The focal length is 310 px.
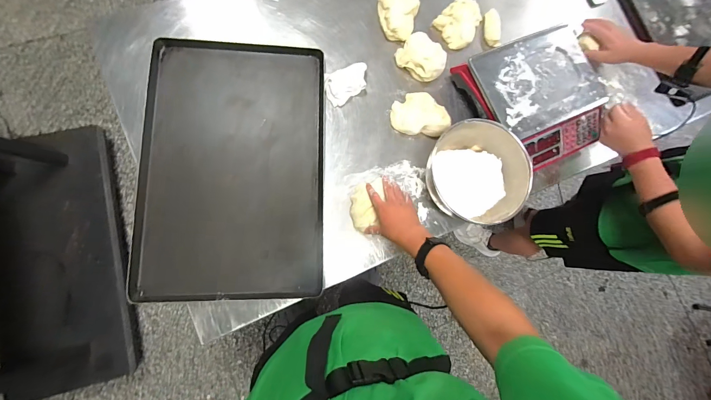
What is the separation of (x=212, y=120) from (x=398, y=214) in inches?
18.82

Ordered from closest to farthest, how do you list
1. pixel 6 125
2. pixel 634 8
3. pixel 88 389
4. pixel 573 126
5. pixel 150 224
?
pixel 150 224 < pixel 573 126 < pixel 634 8 < pixel 88 389 < pixel 6 125

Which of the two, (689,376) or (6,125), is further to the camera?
(689,376)

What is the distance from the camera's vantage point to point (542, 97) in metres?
0.71

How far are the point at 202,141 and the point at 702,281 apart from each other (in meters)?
2.36

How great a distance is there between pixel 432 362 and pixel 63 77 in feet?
6.09

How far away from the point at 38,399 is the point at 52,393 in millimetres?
41

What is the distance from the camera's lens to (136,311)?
1271mm

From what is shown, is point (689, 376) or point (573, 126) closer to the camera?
point (573, 126)

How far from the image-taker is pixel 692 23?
899 millimetres

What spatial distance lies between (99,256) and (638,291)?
2.45 metres

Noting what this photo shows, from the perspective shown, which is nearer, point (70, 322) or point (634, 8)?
point (634, 8)

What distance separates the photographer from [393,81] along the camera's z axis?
787 mm

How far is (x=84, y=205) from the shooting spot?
3.904 ft

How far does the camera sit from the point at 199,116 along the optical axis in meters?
0.71

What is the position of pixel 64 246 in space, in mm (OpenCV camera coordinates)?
(-1070, 172, 1136)

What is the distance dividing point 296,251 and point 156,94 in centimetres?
47.2

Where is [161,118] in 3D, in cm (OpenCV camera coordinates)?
(-43.5, -18.3, 69.3)

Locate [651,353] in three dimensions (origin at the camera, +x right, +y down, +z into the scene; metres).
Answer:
(1.466, 0.760, 1.528)

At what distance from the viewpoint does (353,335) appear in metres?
0.47

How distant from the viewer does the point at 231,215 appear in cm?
69.6

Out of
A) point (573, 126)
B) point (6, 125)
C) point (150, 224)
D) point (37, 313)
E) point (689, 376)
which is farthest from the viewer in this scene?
point (689, 376)

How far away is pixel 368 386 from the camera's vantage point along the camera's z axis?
0.38 m
